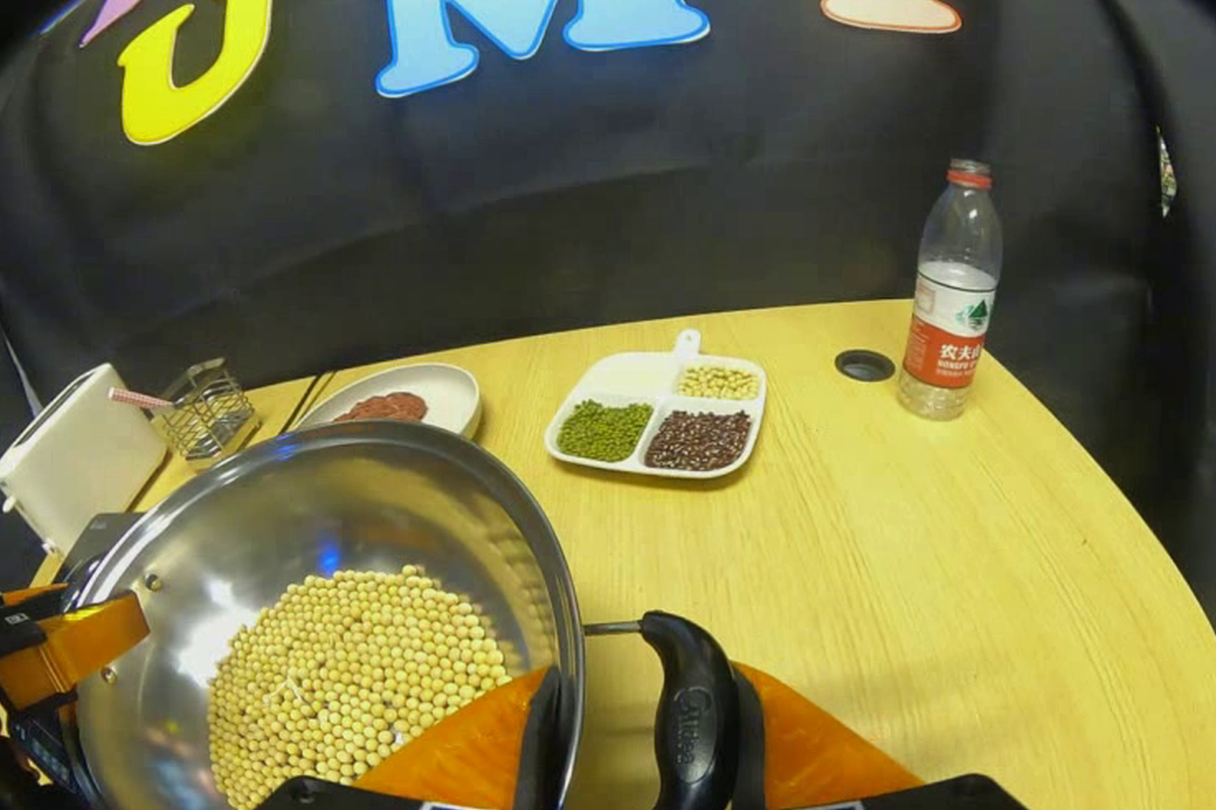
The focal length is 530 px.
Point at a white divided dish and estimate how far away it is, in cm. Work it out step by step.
Pixel: (628, 376)
Edges: (571, 390), (762, 414)
Span in the image = √((762 - 571)² + (414 - 390)²) = 193 px
Real span ≈ 16.2 cm
Distance = focal length · real span / span in the image = 530 · 16.2 / 193 = 44.5 cm
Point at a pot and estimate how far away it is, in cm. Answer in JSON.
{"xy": [372, 496], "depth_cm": 23.9}
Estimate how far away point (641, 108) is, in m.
0.44
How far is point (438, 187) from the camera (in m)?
0.48
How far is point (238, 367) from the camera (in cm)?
60.6
